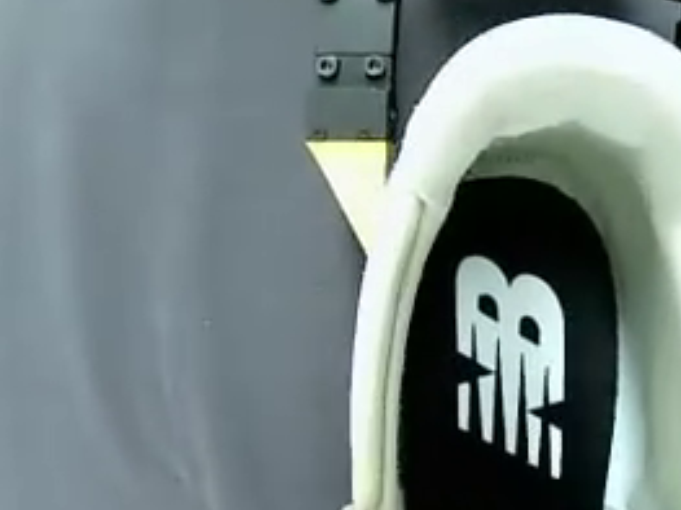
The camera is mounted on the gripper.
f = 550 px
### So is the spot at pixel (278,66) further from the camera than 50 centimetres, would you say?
No.

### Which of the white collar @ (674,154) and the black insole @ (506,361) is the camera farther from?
The black insole.

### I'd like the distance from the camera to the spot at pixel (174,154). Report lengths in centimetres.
21 centimetres.

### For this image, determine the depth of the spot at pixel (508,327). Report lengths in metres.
0.13 metres.

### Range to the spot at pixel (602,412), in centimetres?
12 centimetres.

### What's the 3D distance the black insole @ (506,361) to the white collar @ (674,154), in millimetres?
73 millimetres.

